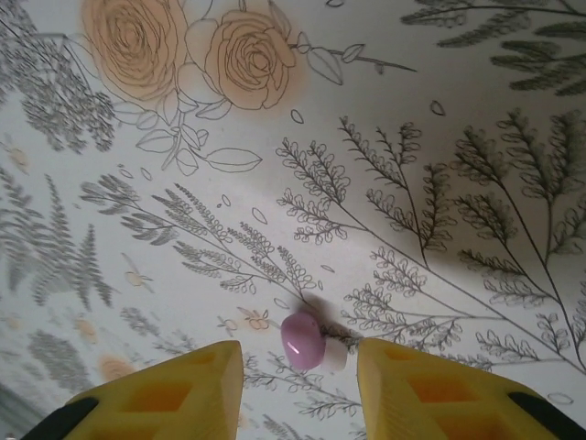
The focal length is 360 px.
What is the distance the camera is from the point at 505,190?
0.091 meters

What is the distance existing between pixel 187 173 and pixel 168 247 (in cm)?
3.8

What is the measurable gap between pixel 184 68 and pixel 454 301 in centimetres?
10.9

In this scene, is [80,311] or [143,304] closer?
[143,304]

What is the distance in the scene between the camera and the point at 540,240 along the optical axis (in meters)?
0.093

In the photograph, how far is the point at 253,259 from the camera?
0.435ft

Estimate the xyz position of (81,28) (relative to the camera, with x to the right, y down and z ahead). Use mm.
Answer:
(-71, -63, 117)

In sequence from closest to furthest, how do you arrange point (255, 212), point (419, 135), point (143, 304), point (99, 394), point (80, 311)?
point (99, 394) < point (419, 135) < point (255, 212) < point (143, 304) < point (80, 311)

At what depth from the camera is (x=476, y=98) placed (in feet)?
0.276

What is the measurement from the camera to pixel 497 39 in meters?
0.078

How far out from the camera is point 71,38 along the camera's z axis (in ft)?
0.394

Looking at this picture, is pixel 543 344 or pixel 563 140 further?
pixel 543 344

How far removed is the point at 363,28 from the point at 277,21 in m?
0.023

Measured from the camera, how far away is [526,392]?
63 mm

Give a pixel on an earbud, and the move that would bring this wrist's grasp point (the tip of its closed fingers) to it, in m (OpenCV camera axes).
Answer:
(302, 339), offset (0.001, 0.006, 0.031)

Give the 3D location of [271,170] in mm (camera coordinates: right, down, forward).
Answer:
(-8, -16, 113)

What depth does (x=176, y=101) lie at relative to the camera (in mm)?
115

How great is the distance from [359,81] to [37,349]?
27.5cm
